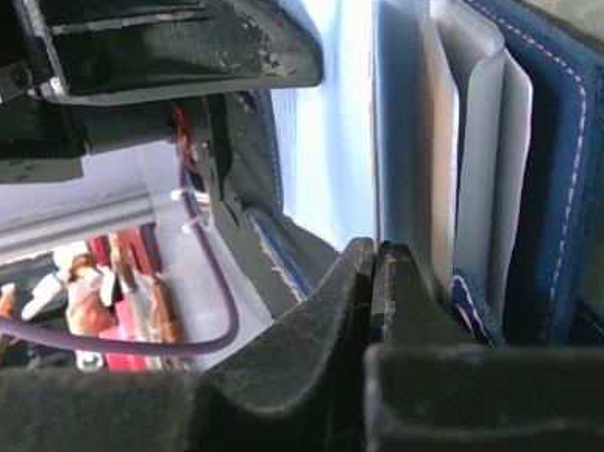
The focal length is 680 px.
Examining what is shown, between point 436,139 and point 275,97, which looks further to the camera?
point 275,97

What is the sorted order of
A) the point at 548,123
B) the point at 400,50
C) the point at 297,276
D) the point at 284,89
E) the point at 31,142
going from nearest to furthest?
the point at 548,123 → the point at 400,50 → the point at 284,89 → the point at 297,276 → the point at 31,142

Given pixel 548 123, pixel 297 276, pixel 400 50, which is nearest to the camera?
pixel 548 123

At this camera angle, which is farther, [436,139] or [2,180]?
[2,180]

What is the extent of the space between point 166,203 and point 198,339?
152 mm

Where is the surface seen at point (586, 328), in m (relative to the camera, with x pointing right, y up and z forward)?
(0.056, -0.020, 0.129)

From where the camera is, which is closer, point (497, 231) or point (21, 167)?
point (497, 231)

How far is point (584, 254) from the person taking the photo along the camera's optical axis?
0.12m

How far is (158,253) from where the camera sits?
0.88m

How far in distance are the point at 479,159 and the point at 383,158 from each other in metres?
0.03

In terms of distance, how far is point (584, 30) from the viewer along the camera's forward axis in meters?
0.11

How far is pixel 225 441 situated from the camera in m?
0.04

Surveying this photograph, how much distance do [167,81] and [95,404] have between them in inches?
7.43

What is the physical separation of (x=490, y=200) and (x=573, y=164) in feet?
0.08

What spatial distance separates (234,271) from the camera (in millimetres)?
454

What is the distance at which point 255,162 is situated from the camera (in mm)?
350

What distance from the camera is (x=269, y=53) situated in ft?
0.65

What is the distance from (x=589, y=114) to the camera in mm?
106

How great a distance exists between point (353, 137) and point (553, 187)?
0.07 meters

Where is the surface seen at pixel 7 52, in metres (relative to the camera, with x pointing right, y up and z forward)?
(-0.088, 0.053, 0.218)

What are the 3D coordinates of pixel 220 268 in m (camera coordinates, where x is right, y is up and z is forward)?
(-0.054, -0.029, 0.493)

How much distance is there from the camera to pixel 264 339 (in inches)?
3.85

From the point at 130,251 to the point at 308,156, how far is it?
0.73m
